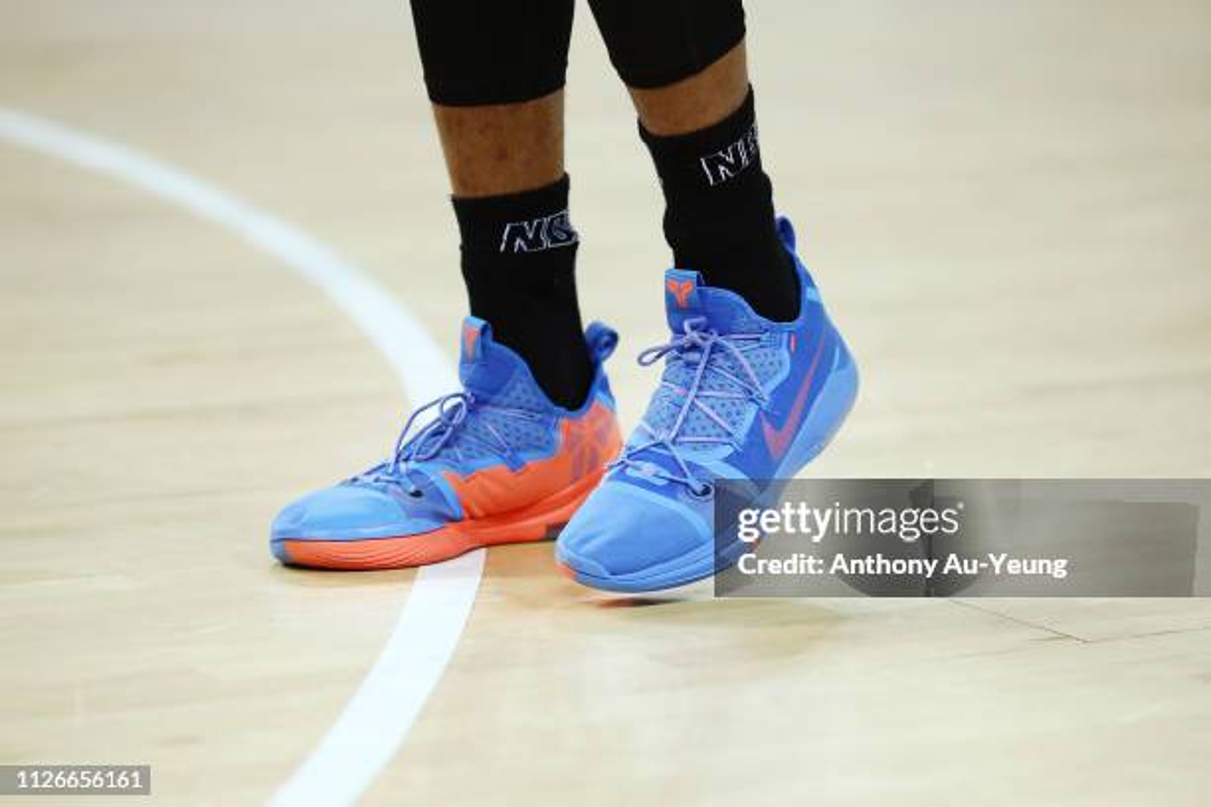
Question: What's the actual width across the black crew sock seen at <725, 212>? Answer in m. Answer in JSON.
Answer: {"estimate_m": 0.09}

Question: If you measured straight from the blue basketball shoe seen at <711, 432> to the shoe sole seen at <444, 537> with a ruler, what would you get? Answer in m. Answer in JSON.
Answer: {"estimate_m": 0.25}

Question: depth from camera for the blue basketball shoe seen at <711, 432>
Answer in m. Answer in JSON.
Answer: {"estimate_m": 2.63}

